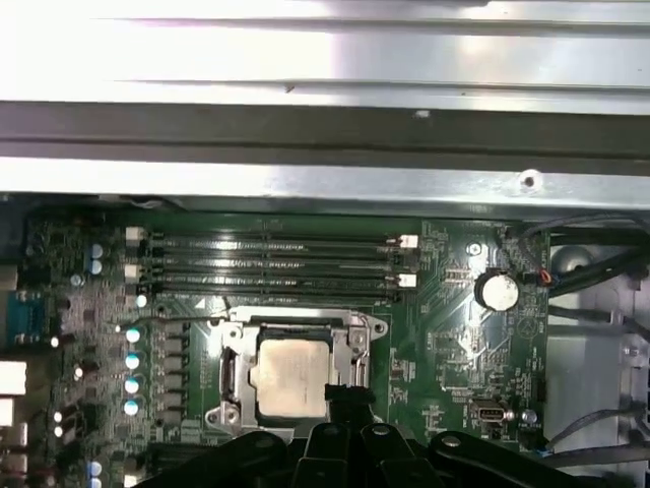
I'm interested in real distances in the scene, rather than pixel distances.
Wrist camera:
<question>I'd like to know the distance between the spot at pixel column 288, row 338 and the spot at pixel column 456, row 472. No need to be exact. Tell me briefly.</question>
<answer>Roughly 5 inches.</answer>
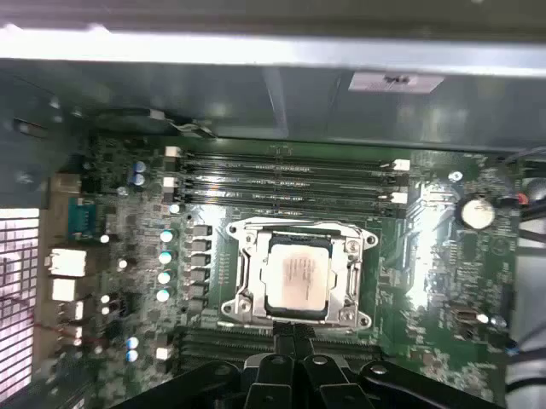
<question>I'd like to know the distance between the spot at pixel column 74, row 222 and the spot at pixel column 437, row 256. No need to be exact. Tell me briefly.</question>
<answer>Roughly 8 inches.</answer>
